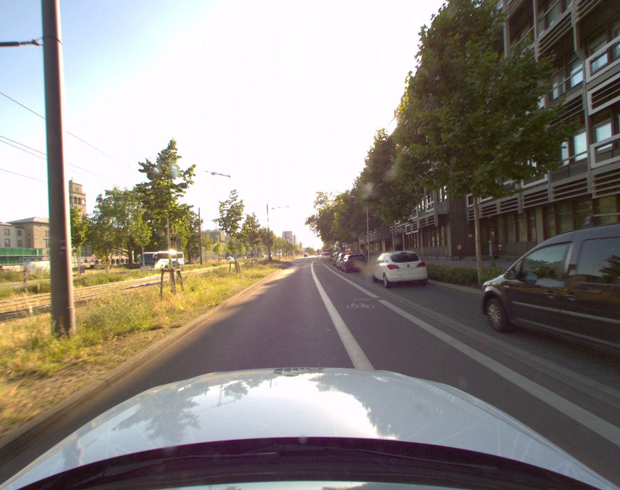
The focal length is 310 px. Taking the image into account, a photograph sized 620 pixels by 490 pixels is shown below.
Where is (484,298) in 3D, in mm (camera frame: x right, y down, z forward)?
(3407, 1040, 6193)

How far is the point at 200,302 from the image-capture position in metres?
9.32

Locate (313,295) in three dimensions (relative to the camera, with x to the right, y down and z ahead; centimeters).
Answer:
(10, 188, 1146)

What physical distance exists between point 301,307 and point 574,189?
1626 cm

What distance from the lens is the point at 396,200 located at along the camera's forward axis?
20607 millimetres

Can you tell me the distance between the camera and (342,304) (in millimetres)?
9345

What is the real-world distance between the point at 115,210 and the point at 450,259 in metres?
74.8

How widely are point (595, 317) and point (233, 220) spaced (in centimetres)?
1959

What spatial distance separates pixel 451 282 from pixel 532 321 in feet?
26.3

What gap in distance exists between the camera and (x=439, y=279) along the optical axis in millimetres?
13645

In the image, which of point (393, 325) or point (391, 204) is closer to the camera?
point (393, 325)

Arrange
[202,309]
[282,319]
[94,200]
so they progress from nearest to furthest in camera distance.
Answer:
1. [282,319]
2. [202,309]
3. [94,200]

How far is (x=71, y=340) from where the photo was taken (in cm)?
518

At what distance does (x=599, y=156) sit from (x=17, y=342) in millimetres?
23168

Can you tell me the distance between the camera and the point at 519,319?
17.0 feet

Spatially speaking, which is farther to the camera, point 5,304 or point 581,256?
point 5,304

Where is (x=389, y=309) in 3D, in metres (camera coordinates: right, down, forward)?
(2.19, 1.77, 8.59)

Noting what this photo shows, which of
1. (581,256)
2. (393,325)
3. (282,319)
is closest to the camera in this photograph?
(581,256)

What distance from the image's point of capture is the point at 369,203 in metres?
21.7

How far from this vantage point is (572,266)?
4.31 meters

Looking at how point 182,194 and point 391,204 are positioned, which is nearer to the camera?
point 182,194

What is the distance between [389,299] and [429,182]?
4472mm

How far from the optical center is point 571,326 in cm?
422
